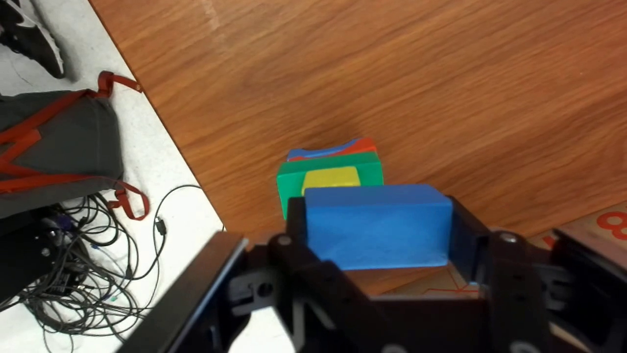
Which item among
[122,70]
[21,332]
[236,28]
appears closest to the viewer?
[236,28]

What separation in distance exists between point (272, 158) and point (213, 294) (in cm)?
21.4

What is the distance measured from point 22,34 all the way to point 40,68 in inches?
5.20

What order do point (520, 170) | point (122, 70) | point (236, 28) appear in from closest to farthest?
1. point (236, 28)
2. point (520, 170)
3. point (122, 70)

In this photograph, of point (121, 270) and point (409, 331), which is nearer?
point (409, 331)

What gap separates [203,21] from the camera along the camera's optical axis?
0.896ft

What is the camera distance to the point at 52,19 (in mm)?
1008

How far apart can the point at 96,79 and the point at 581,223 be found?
3.884 feet

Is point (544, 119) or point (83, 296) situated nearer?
point (544, 119)

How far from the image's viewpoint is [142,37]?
0.914 feet

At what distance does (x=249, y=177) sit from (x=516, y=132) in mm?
220

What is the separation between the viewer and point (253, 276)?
11.2cm

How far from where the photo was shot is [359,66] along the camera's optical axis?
278 millimetres

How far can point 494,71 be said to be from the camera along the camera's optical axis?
27.3 centimetres

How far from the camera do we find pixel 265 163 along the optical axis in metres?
0.305

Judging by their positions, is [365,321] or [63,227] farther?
[63,227]

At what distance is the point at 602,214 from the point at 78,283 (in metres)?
1.445

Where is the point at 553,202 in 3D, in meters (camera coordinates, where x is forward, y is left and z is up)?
(0.301, -0.201, -0.022)

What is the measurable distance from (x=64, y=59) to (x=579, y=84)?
4.026 ft

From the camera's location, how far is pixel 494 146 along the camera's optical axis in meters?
0.290

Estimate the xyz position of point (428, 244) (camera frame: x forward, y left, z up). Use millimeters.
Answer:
(151, -48, -29)

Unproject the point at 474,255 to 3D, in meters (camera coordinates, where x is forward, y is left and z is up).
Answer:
(0.130, -0.058, -0.028)

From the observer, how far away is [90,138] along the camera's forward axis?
39.45 inches
